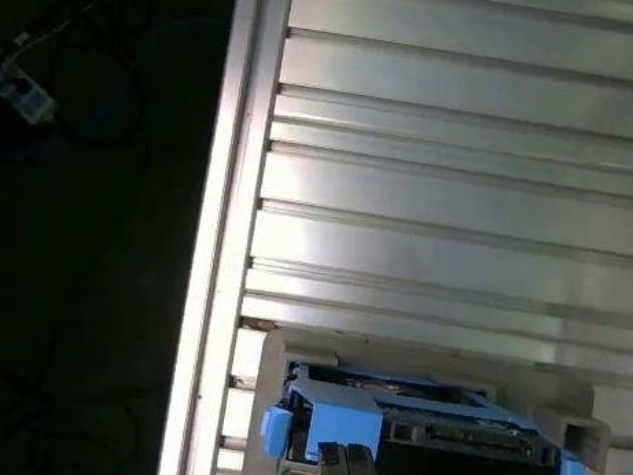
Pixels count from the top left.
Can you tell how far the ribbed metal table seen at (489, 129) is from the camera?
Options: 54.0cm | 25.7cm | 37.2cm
37.2cm
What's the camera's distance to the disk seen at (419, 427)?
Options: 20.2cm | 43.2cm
20.2cm
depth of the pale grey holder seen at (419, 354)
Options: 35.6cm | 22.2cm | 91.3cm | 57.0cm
35.6cm
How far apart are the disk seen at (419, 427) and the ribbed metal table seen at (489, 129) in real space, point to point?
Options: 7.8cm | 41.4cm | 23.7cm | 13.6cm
23.7cm
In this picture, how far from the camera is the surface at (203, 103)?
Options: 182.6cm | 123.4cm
123.4cm
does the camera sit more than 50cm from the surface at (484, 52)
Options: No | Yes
No
